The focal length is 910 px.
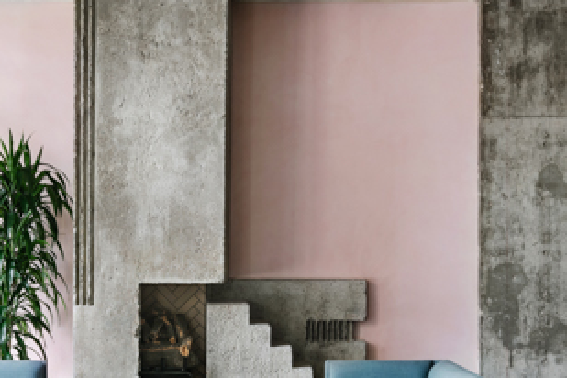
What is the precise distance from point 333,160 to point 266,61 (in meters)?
0.82

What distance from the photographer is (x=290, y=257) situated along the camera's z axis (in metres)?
6.38

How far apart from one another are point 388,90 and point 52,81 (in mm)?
2338

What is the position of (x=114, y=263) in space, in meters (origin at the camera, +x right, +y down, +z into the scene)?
(-1.08, 0.47, 5.74)

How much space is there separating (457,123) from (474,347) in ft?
5.12

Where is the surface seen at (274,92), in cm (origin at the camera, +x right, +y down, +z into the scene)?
(-8, -66, 646)

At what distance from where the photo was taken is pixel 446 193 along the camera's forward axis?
6.57 meters

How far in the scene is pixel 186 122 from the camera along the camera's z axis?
19.1 feet

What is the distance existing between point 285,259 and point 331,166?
28.5 inches

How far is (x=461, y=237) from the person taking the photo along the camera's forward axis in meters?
6.56

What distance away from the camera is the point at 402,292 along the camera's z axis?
6468mm

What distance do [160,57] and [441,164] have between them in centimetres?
212

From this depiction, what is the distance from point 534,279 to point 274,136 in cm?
204

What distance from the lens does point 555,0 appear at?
6.63 meters

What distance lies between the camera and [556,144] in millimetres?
6577

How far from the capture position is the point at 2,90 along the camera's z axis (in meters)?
6.27

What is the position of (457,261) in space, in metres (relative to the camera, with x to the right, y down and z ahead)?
(1.20, 0.52, 6.54)

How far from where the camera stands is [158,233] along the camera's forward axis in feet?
18.9
